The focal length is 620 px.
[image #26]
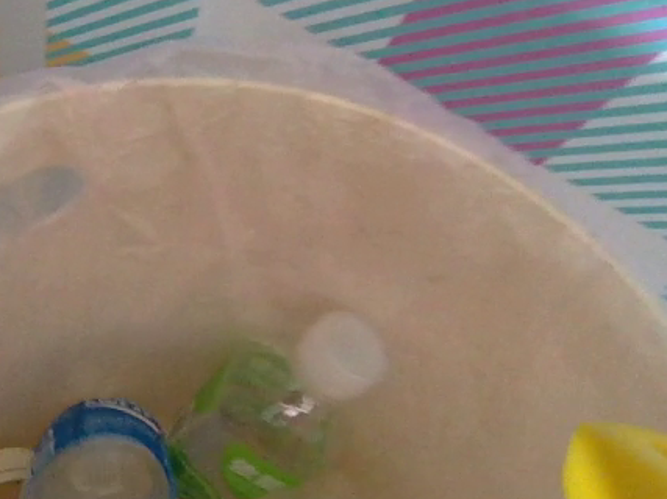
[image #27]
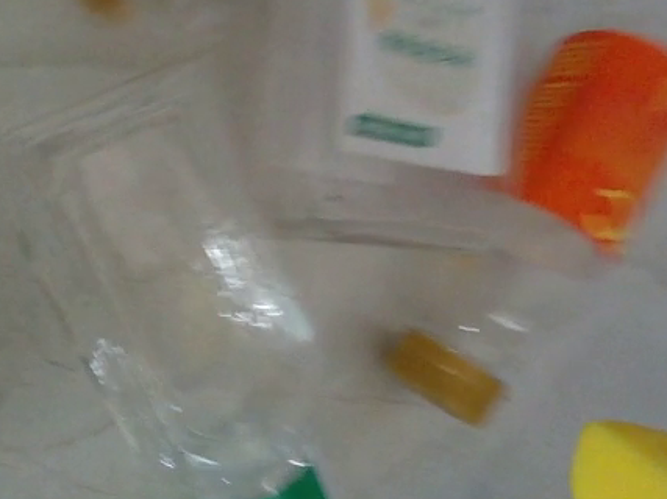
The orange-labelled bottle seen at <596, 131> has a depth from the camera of 221 mm.
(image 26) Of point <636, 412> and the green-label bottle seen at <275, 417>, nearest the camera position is point <636, 412>.
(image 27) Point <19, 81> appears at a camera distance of 169 mm.
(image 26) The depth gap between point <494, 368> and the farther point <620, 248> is 78 mm.
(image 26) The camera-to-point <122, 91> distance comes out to 157 mm.
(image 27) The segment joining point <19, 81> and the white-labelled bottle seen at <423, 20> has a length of 121 mm.
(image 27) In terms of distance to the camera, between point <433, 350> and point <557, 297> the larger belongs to point <557, 297>.
